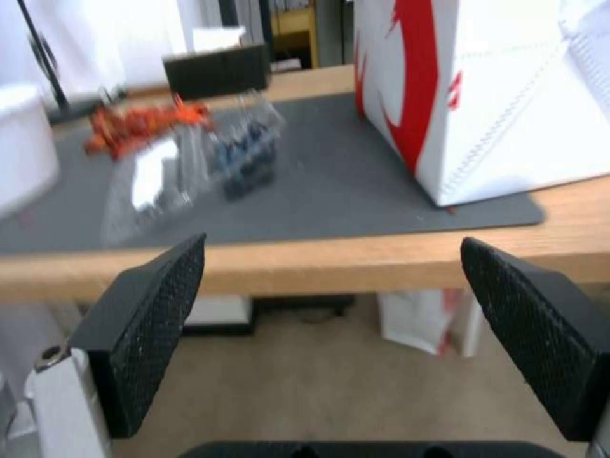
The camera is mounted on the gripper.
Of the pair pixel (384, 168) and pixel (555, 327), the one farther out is pixel (384, 168).
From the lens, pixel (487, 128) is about 252 mm away.
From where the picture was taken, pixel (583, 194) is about 270 mm away.
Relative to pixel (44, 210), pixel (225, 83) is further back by 311 mm.
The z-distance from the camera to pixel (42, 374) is 61 mm.
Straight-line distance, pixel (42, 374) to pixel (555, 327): 114 mm.
